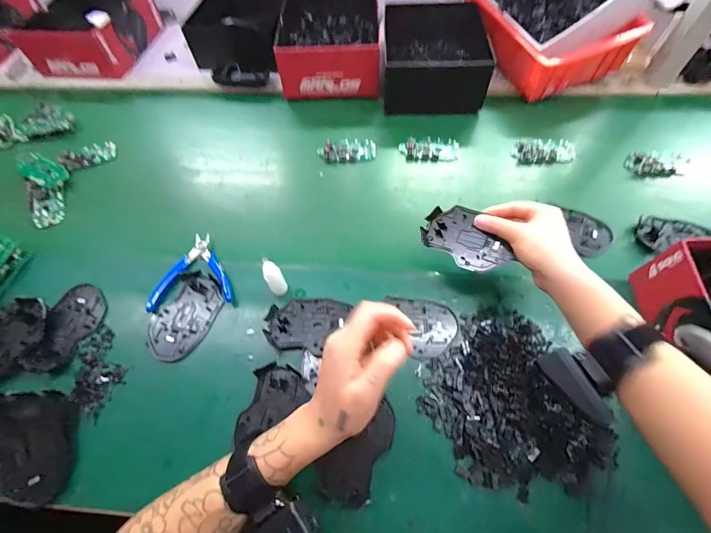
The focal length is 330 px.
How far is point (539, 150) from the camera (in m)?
0.554
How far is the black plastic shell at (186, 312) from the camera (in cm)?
43.9
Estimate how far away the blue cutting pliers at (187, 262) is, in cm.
46.2
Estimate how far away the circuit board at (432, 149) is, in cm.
57.7
